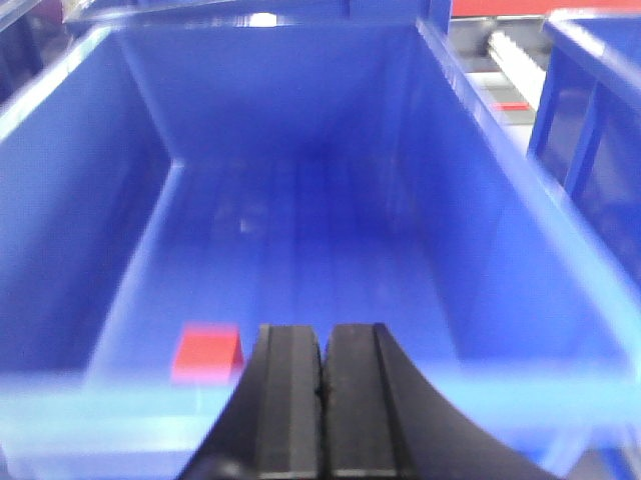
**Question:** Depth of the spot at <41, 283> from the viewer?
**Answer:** Roughly 37.0cm.

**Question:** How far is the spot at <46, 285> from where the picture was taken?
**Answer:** Roughly 37.7cm.

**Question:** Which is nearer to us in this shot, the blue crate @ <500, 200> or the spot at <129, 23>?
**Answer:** The blue crate @ <500, 200>.

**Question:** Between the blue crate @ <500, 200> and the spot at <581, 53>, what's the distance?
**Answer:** Roughly 24.1cm.

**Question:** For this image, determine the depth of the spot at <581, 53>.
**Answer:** Roughly 46.1cm.

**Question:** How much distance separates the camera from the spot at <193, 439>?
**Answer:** Roughly 20.0cm.

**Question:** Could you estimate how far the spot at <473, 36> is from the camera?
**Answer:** Roughly 108.7cm.

